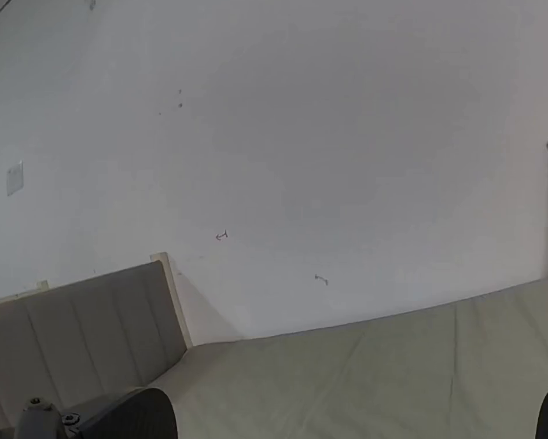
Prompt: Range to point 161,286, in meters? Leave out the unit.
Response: 1.206

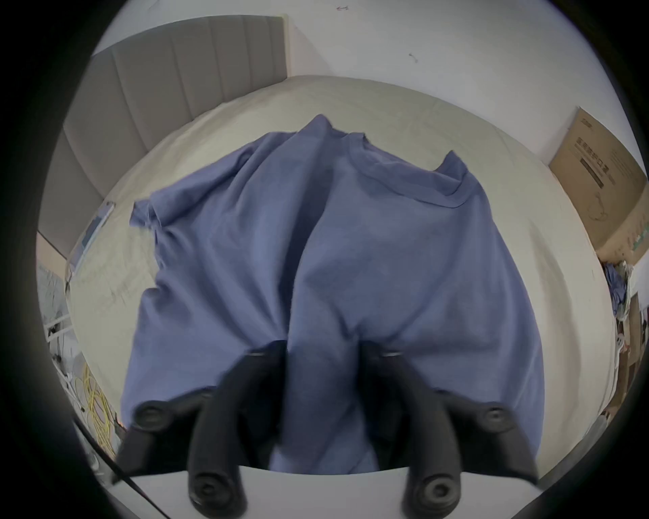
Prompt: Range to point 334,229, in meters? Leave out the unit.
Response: 0.162

